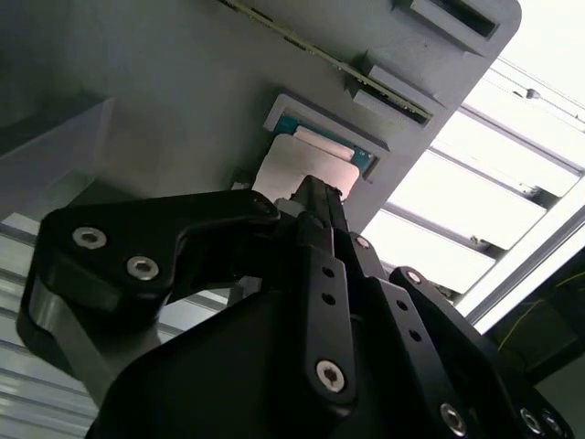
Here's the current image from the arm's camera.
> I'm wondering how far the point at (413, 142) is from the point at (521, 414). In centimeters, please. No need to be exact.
Somewhere around 12 centimeters.
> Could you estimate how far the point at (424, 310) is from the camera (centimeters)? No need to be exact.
Its depth is about 11 centimeters.
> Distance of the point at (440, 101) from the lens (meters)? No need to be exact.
Approximately 0.16 meters.
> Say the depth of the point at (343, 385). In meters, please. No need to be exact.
0.06 meters from the camera.
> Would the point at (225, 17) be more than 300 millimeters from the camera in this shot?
No
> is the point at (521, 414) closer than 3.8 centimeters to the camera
No
